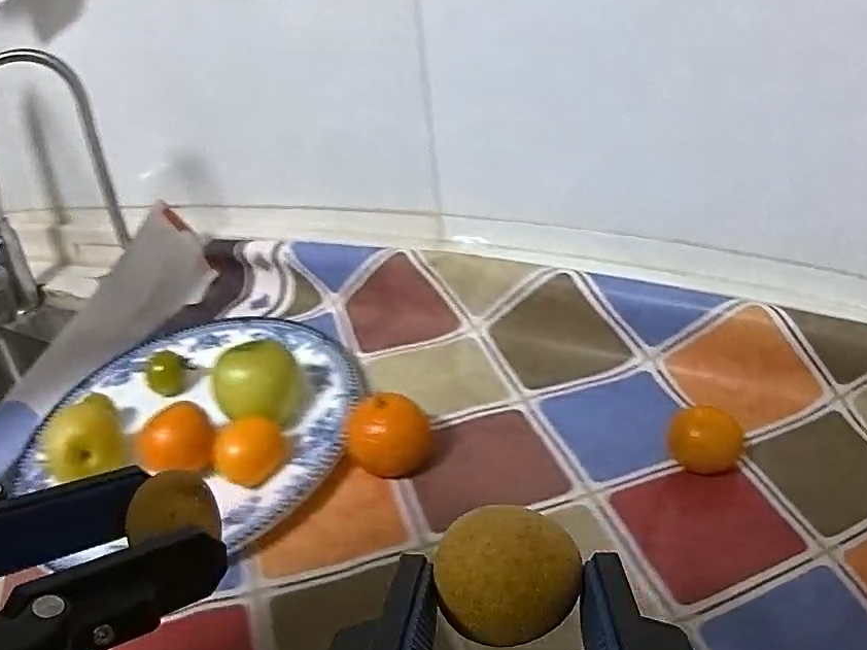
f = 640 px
Prompt: Which direction, right or left in the image, do you nudge the orange located at (x=386, y=433) to move it nearer the green apple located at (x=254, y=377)?
Response: left

Prompt: If the image were rotated a full 360 degrees, which side would the green apple be on, left or right?
Response: left

